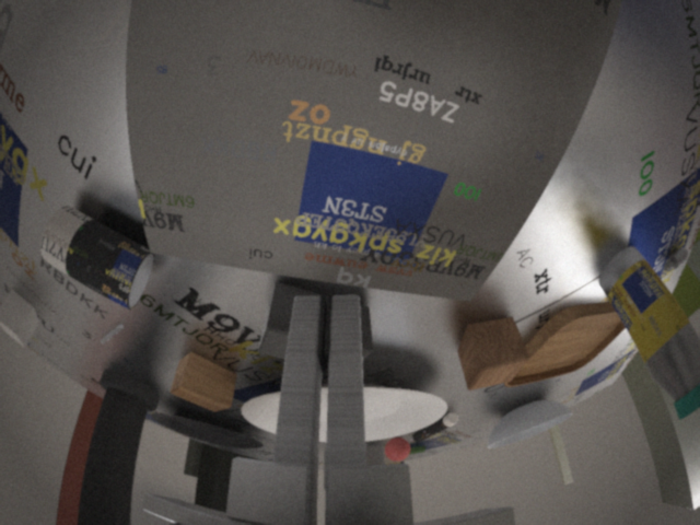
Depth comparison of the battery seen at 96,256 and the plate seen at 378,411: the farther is the plate.
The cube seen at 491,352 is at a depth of 0.15 m.
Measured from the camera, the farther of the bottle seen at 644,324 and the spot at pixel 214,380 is the spot at pixel 214,380.
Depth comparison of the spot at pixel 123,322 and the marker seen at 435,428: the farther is the marker seen at 435,428.
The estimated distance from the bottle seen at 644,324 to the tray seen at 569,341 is 0.12 m.
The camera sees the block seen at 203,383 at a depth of 0.19 m.
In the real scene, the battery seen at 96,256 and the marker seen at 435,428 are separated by 0.41 m, point to point.
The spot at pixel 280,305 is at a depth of 0.13 m.
